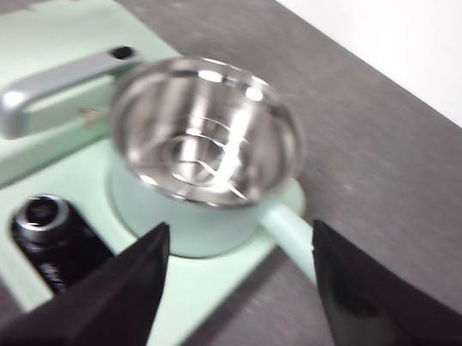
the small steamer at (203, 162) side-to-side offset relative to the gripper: Left 3 centimetres
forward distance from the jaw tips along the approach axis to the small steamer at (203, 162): 22 centimetres
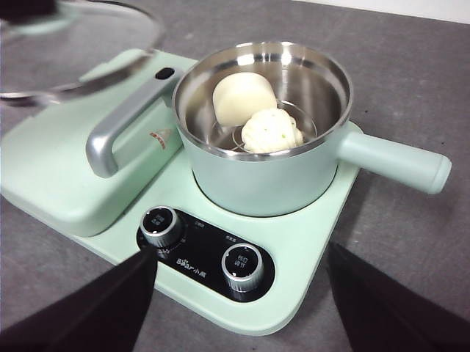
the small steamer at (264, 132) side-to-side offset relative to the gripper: Right 2 centimetres
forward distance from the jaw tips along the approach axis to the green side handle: 14 centimetres
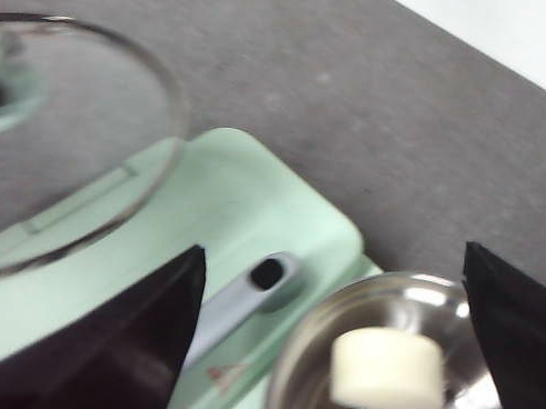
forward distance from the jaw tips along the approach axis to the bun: 10 centimetres
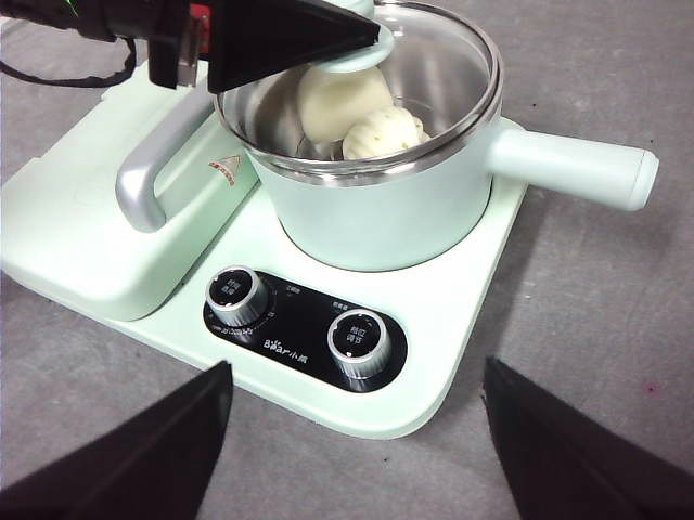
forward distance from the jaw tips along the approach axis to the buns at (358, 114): 22 centimetres
